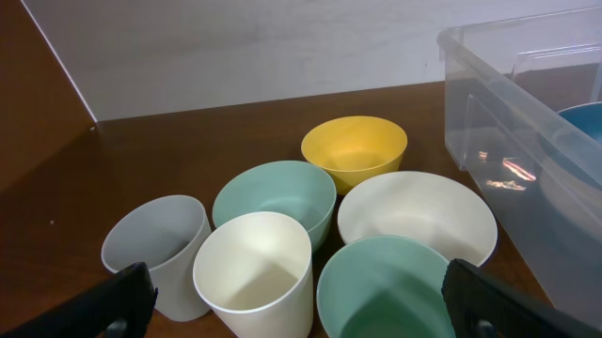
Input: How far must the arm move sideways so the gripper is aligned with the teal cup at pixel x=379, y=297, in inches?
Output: 2.1 inches to the right
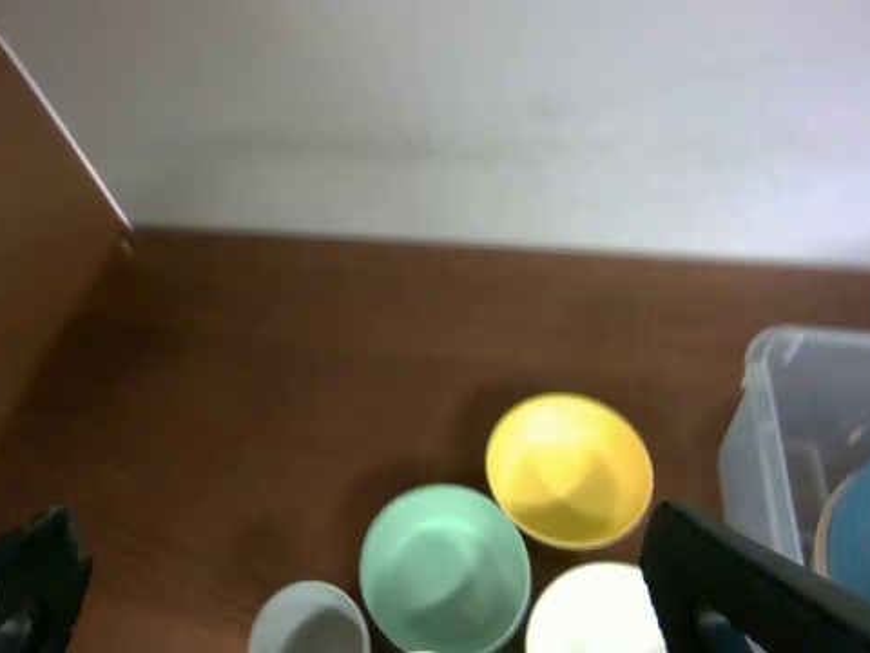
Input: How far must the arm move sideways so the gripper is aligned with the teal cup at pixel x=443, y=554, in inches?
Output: 2.3 inches to the right
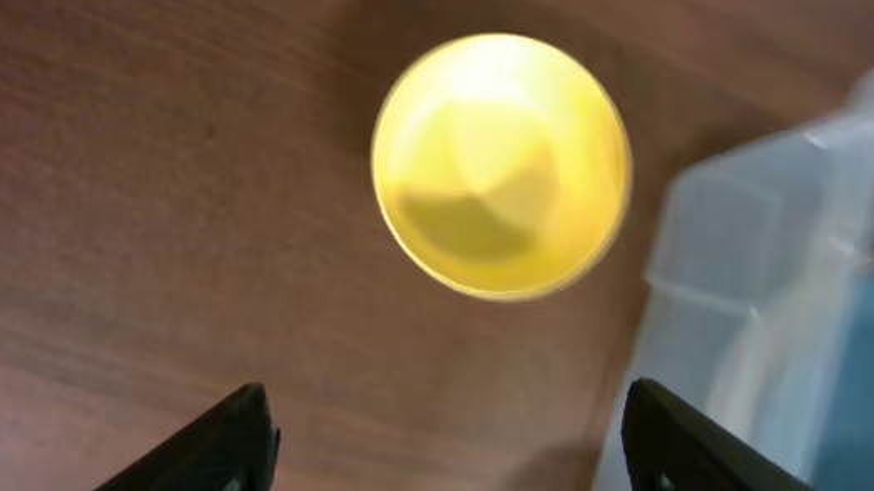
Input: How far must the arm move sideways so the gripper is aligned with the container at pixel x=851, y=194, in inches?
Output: 5.2 inches to the right
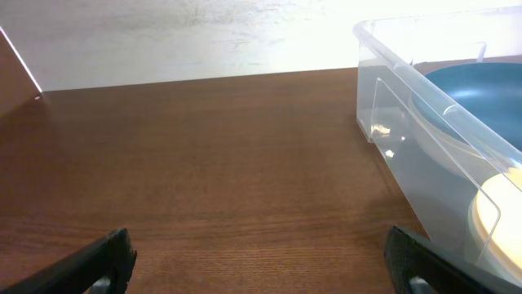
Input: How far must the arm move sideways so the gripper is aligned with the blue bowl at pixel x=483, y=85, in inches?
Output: 11.7 inches to the right
